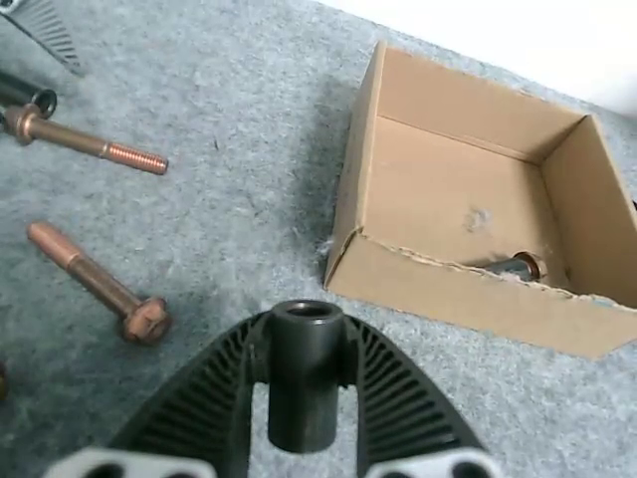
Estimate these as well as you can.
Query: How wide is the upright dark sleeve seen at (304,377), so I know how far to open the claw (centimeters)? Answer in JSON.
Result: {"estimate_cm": 1.9}
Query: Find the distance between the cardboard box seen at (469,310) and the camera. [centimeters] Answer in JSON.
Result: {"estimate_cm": 21.2}
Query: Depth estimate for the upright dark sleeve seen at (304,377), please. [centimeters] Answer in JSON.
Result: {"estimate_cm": 10.6}
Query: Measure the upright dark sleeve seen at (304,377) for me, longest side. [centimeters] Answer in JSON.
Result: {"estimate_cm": 3.7}
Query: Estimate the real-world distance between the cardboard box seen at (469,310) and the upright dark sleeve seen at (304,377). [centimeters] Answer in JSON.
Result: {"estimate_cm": 12.8}
